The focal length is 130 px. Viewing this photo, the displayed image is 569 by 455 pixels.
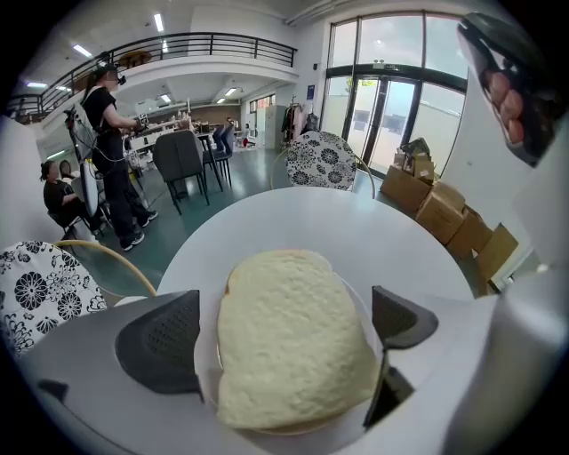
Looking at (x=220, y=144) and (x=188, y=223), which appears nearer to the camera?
(x=188, y=223)

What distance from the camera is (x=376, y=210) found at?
0.27 metres

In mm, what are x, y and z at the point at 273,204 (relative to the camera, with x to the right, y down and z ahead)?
(-26, -43, 260)

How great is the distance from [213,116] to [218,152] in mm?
6031

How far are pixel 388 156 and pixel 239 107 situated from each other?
6937 mm

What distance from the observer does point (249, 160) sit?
299.2 centimetres

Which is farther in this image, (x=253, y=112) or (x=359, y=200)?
(x=253, y=112)

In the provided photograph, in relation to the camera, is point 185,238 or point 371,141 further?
point 371,141

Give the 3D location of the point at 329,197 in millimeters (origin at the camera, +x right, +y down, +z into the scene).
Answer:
(97, -65, 291)

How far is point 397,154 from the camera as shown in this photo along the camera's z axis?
5.900ft

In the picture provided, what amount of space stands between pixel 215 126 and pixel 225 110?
3.197 ft

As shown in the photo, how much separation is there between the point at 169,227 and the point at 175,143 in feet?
2.63

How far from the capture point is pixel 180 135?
765mm

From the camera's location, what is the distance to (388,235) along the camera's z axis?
8.53 inches

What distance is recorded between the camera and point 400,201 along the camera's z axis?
1891 mm

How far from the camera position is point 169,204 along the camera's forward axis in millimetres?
1395

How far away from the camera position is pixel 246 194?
164.2 cm
